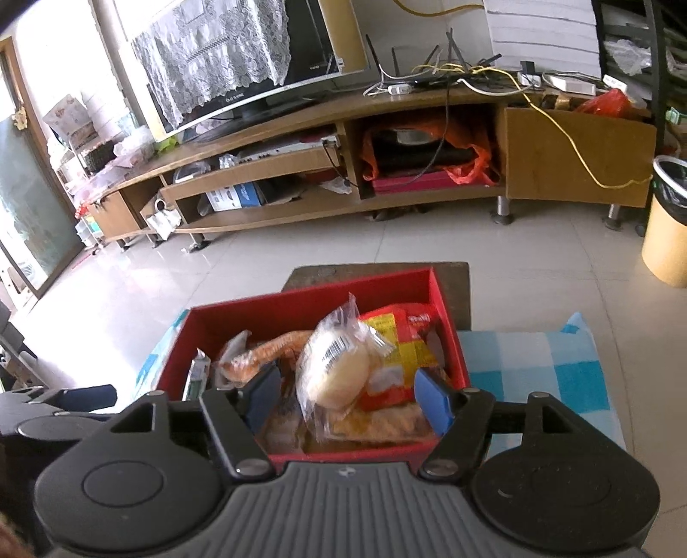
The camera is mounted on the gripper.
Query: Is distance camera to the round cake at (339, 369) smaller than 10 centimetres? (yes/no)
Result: No
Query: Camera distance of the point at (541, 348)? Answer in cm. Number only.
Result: 27.7
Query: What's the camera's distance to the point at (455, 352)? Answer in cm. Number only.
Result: 23.2
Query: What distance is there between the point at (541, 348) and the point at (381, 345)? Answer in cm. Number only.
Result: 18.6
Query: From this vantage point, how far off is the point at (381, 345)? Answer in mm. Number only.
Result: 211
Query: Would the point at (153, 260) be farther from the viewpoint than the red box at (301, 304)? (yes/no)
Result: Yes
